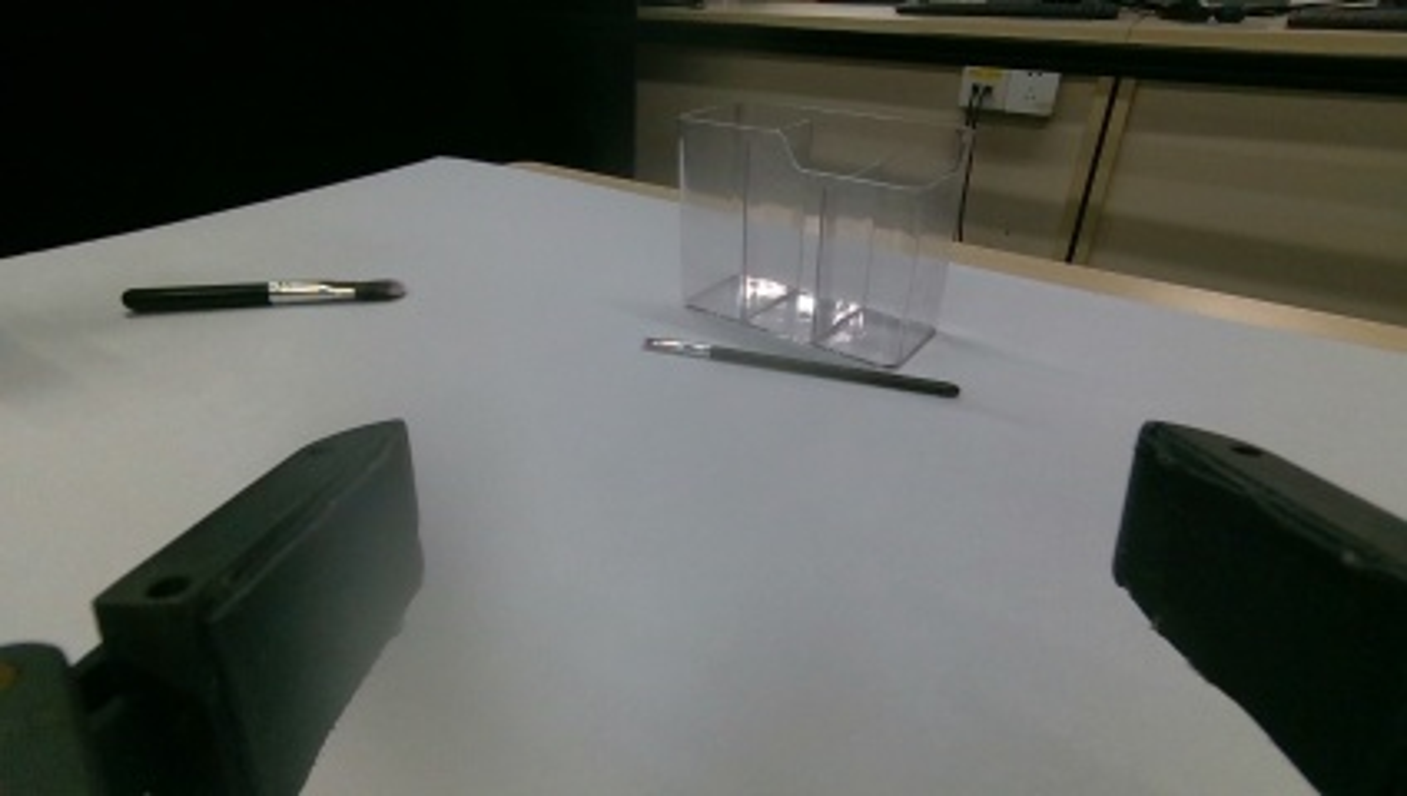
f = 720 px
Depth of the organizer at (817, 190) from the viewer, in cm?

~31.4 centimeters.

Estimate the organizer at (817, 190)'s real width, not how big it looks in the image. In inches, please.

~5.1 inches.

